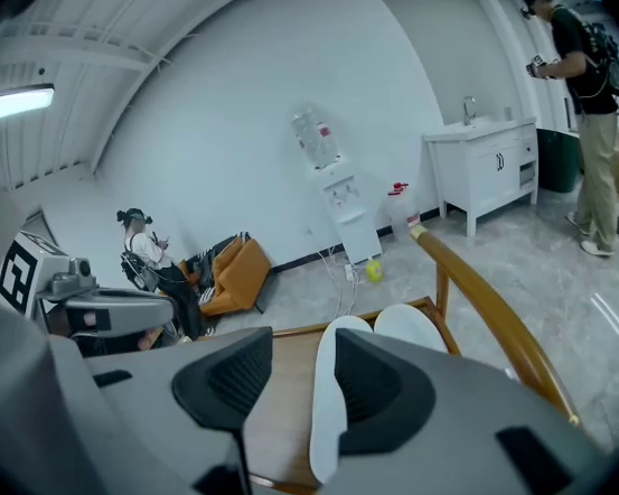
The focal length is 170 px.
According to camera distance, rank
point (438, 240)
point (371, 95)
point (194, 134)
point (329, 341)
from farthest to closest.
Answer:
point (194, 134), point (371, 95), point (329, 341), point (438, 240)

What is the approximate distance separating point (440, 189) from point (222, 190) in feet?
6.833

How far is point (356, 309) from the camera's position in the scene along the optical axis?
109.7cm

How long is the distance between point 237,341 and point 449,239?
1612 mm

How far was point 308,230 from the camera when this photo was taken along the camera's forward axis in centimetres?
166.5

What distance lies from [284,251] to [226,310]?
33.44 inches

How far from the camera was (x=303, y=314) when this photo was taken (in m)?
1.277

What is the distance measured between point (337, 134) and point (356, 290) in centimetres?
124.8

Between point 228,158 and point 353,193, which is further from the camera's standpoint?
point 228,158

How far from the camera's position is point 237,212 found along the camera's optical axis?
1.617 meters

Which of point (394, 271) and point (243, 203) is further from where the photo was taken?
point (243, 203)

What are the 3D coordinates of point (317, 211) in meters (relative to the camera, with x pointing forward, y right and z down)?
(1.554, 0.075, -0.343)

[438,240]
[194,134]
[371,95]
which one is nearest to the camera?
[438,240]

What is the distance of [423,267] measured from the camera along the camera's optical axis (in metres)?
1.098

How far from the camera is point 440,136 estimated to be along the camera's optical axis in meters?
0.928

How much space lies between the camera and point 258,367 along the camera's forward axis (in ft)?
0.277

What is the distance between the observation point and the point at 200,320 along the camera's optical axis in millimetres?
1423

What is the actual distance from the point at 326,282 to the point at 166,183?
206.3 cm

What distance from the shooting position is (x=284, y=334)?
1.180 ft

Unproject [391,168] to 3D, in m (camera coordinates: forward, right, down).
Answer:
(1.299, 0.711, -0.681)

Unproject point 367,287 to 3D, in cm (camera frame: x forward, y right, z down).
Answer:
(121.0, 43.8, 29.8)

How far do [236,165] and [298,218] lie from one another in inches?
30.56

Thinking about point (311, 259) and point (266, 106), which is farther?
point (311, 259)
